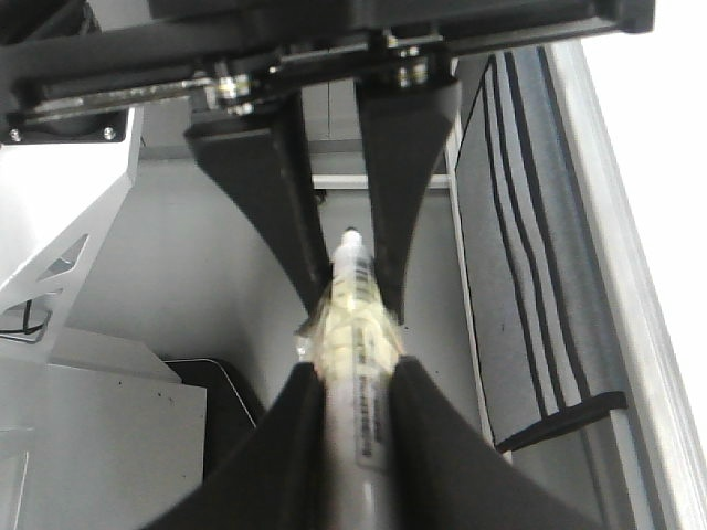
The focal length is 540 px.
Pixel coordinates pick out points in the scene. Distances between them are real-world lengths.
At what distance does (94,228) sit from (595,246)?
14.74 inches

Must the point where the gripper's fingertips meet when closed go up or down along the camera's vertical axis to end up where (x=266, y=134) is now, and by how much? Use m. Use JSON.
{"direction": "up", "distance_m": 0.058}

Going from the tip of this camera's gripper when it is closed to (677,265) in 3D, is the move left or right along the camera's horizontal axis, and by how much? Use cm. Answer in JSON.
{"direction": "right", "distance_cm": 16.0}

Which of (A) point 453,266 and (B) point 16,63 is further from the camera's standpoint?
(A) point 453,266

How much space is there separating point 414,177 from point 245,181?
40 mm

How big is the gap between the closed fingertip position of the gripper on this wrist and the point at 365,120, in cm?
6.1

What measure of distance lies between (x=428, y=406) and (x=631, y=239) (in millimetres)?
248

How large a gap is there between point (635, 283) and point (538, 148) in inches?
8.38

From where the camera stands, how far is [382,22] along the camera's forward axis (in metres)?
0.109

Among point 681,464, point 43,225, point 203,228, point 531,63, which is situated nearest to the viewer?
point 681,464

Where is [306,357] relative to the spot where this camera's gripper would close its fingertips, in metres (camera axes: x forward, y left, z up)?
(0.015, 0.013, 0.006)

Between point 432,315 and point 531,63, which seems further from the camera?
point 432,315

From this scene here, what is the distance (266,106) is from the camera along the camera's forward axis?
0.119m

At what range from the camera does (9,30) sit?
124 mm

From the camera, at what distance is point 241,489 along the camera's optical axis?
0.228 ft

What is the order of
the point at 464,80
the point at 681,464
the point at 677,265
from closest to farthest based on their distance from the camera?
the point at 681,464 → the point at 677,265 → the point at 464,80

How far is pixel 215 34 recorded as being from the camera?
0.113 metres

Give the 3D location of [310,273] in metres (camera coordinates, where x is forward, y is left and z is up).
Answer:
(0.143, 0.013, -0.005)

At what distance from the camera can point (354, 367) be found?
113mm

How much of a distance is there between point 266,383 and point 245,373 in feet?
0.157

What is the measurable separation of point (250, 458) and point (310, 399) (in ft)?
0.065

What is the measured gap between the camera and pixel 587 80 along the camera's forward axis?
1.129 feet

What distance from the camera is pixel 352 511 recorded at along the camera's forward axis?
0.280 feet

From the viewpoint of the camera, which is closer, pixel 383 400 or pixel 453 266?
pixel 383 400

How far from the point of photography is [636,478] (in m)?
0.353

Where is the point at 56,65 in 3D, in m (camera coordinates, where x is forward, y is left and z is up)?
(0.120, 0.066, 0.041)

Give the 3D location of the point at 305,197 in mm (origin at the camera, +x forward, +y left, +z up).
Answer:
(138, 13, 14)
